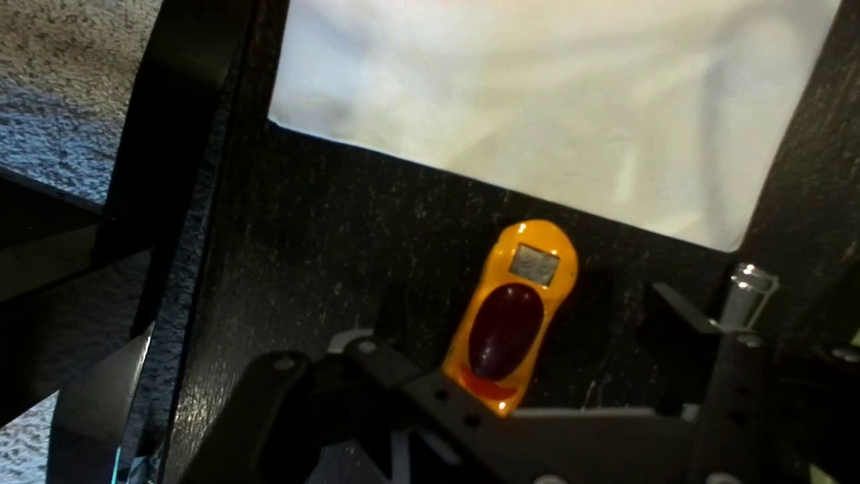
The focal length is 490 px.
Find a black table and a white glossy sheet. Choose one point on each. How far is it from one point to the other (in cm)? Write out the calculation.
Black table: at (322, 236), depth ≈ 17.2 cm
White glossy sheet: at (537, 101), depth ≈ 16.1 cm
Difference in the image plane ≈ 8.5 cm
Depth difference = 17.2 - 16.1 = 1.1 cm
Distance = √(difference in the image plane² + depth difference²) = √(8.5² + 1.1²) = 8.6 cm
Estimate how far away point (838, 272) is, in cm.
17.7
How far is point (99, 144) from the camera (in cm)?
55.8
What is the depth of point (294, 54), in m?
0.157
